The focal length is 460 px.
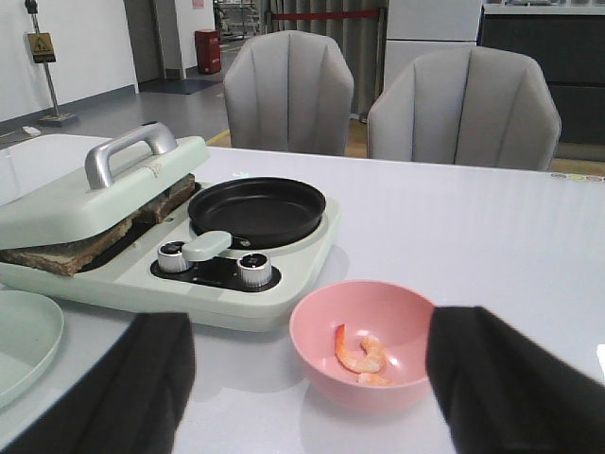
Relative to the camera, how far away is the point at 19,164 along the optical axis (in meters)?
0.930

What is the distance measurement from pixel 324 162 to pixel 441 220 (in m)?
0.304

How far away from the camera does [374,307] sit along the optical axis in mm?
431

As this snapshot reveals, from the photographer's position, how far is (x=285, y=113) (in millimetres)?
1857

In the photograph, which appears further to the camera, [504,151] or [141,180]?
[504,151]

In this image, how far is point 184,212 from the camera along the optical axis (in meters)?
0.580

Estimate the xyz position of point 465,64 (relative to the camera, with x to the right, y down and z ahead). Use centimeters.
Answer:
(45.7, -41.7, 129.3)

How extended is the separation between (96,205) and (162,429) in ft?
1.299

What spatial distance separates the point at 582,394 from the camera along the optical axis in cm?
6.9

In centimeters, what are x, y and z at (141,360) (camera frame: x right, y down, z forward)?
(-2.9, 2.6, 8.5)

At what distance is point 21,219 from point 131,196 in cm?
10.3

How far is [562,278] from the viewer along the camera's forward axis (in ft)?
1.788

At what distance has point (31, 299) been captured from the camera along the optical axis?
1.588ft

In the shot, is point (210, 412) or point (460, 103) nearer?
point (210, 412)

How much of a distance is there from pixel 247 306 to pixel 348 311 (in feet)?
0.307

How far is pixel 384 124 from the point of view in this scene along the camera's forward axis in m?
1.283

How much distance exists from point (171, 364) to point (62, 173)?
0.904 m

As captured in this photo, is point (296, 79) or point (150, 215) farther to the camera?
point (296, 79)

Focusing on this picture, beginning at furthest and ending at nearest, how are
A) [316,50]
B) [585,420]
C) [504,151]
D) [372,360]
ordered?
[316,50]
[504,151]
[372,360]
[585,420]

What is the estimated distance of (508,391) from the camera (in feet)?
0.253

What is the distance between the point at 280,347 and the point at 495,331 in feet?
1.223

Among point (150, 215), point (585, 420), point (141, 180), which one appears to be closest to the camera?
point (585, 420)

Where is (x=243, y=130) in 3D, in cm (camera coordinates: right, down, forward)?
(-21.9, -33.2, 180.1)
